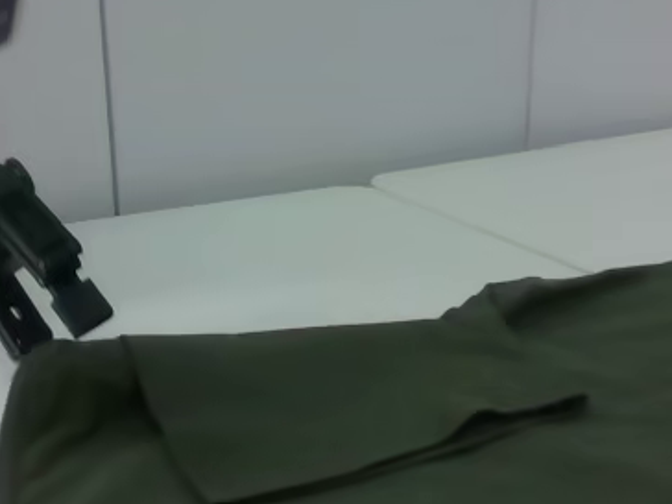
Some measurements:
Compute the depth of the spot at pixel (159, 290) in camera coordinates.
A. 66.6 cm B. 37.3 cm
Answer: A
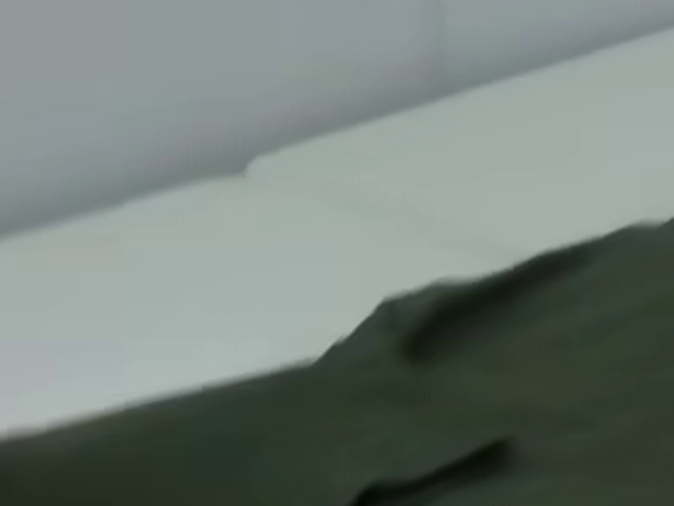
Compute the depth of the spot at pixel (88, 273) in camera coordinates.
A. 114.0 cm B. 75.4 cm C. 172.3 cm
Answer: B
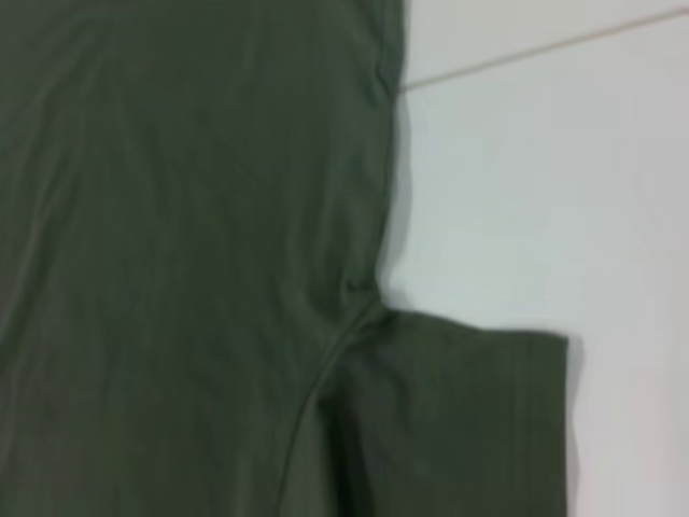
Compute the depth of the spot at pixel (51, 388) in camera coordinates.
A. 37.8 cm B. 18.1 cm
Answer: A
